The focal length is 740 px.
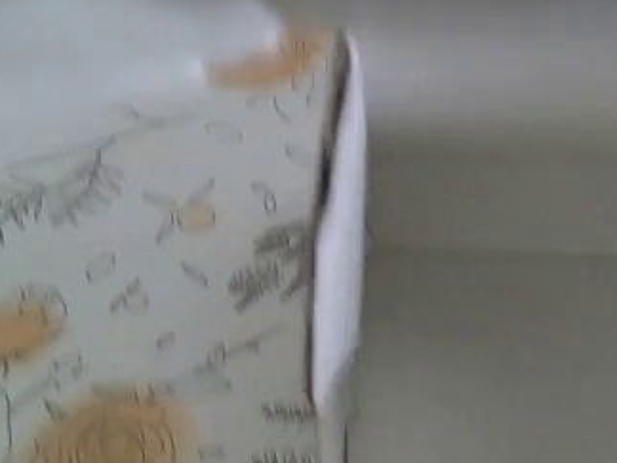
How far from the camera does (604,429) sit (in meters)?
0.15

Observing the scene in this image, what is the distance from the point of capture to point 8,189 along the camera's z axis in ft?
0.67

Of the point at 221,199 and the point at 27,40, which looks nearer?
the point at 221,199

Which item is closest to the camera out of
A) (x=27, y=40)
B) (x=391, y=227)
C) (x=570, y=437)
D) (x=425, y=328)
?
(x=570, y=437)

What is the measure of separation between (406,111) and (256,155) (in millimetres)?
48

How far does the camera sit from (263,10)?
26.2cm

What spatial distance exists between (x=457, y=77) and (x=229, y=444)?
5.52 inches

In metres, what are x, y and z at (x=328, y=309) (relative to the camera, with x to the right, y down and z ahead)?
(0.005, 0.018, 0.174)

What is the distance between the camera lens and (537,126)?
219 millimetres

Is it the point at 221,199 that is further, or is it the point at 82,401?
the point at 221,199

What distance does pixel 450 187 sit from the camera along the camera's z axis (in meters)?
0.20

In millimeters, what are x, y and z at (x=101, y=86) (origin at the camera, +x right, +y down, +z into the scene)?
(-59, -42, 232)

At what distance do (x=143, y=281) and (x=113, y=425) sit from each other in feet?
0.12

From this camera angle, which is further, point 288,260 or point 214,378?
point 288,260

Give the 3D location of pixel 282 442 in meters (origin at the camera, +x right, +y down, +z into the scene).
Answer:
(-0.005, 0.043, 0.151)

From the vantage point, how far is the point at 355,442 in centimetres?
15.1

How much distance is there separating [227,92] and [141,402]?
105 millimetres

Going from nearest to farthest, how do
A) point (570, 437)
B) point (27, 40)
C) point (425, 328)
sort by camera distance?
point (570, 437)
point (425, 328)
point (27, 40)

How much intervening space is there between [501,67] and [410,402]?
0.425ft

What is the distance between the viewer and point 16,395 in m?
0.16

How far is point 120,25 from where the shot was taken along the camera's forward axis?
25.5 centimetres

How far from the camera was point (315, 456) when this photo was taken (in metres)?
0.15
